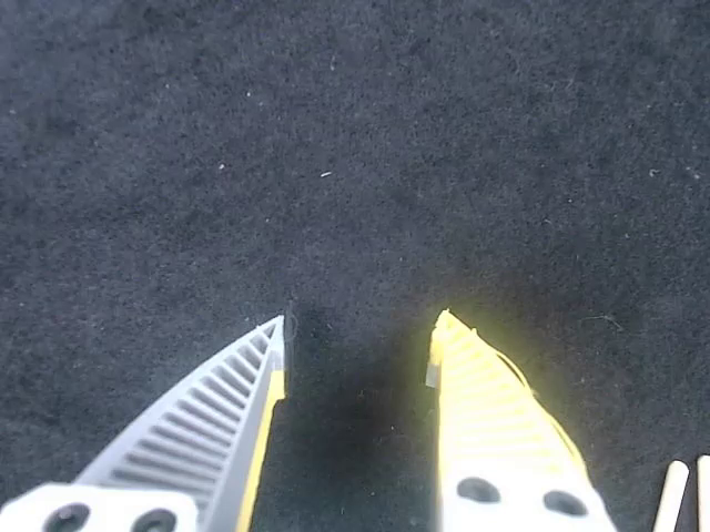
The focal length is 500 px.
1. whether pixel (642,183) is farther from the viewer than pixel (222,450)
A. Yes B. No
A
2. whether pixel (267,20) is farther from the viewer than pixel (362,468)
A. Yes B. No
B
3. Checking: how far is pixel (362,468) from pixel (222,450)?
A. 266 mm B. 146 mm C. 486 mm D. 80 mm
D
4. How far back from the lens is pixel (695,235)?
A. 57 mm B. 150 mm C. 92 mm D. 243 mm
B
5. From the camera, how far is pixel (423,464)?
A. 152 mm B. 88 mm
A
